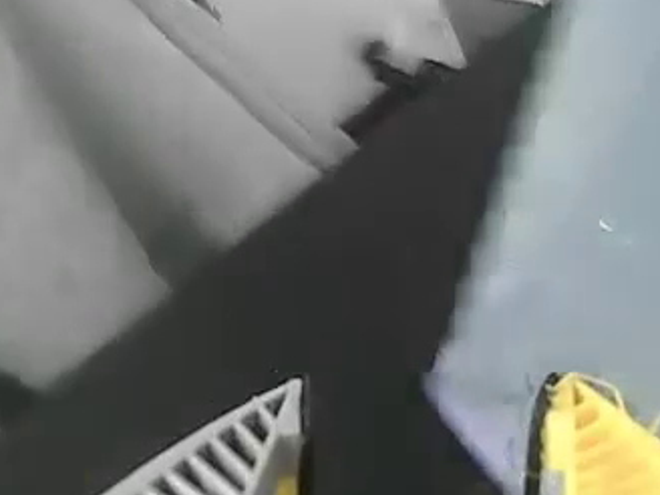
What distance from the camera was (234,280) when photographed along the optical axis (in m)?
0.515

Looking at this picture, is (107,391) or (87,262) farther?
(87,262)

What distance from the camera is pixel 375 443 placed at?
0.386 m

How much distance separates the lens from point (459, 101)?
1.723ft

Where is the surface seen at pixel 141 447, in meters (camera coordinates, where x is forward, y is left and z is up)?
(0.457, 0.091, -0.096)

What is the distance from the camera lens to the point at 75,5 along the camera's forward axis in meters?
0.666

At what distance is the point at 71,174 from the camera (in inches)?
26.58

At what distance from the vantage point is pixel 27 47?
25.34 inches

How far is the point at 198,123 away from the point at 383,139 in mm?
257

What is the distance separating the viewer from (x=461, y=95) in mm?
529

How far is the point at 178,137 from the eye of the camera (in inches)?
29.16

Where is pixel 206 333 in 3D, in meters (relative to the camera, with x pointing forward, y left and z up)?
(0.494, 0.066, -0.045)

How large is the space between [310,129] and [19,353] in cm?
28.8

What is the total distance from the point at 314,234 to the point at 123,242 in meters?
0.248

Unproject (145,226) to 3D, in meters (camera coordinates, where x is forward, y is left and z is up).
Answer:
(0.723, 0.144, 0.017)

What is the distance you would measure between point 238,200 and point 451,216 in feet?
1.179

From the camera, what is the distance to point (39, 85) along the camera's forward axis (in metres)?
0.653

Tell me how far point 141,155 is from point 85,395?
252 mm

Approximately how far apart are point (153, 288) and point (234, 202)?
0.107 m
